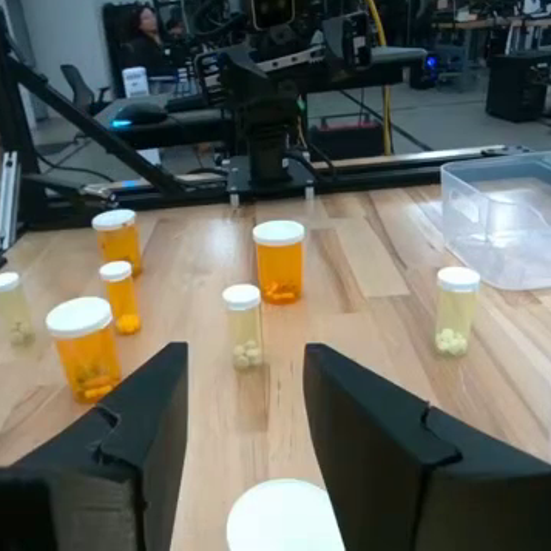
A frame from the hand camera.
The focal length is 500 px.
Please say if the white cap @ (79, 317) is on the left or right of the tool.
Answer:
Left
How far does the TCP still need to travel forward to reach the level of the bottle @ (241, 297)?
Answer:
22.8 centimeters
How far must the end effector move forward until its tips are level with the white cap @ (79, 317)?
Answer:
21.5 centimeters
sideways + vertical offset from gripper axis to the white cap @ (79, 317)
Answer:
Left 9.7 centimeters / down 8.9 centimeters
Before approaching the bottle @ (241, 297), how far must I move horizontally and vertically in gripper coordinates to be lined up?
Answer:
Right 1.4 centimeters / down 8.0 centimeters
